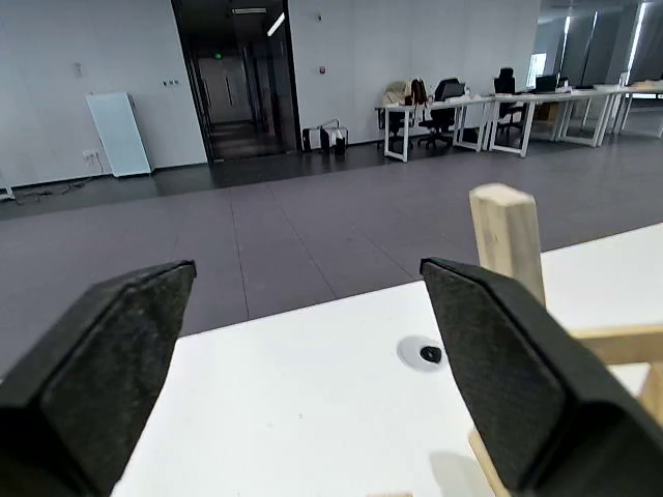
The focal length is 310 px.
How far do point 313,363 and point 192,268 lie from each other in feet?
1.05

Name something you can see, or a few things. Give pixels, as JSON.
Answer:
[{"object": "cable grommet", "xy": [423, 354]}]

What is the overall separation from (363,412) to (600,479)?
1.007ft

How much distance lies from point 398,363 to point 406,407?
0.197 feet

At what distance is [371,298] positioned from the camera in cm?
49.4

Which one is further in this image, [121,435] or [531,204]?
[531,204]

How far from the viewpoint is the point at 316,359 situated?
0.39 meters

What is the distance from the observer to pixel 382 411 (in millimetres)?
325

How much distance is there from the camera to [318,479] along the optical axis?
0.27m

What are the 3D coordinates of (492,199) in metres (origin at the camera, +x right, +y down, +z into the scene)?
(0.104, -0.039, 0.198)

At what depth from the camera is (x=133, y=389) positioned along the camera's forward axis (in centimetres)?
6.9

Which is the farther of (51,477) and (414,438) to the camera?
(414,438)

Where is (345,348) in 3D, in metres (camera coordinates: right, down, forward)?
(0.022, 0.114, 0.408)

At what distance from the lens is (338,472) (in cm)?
27.5

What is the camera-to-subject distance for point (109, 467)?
0.201ft

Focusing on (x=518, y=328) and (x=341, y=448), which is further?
(x=341, y=448)

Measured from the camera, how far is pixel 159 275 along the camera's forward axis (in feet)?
0.26

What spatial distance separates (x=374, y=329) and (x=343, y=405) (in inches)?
4.90
